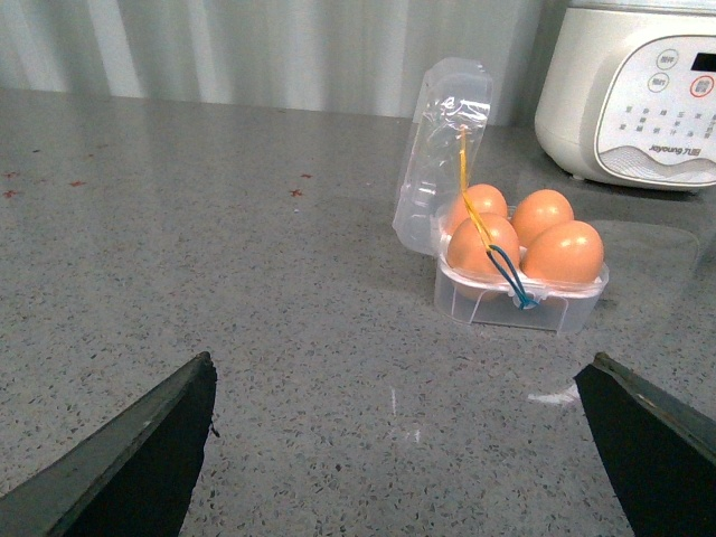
tool tip to the box located at [526, 312], distance please
18.3 cm.
Homework: in the wrist camera image, how far above or below the gripper axis is the appliance located at [638, 91]?
Up by 1.2 cm.
Left or right of the gripper: the appliance located at [638, 91]?
Right.
What forward advance puts the fingertips level with the appliance located at [638, 91]?
36.1 cm.
